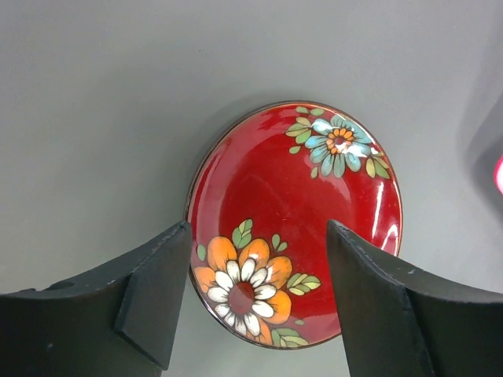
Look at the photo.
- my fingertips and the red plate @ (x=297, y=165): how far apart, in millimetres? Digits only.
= 71
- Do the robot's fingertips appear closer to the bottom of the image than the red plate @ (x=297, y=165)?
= yes
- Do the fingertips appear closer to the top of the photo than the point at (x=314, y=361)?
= yes
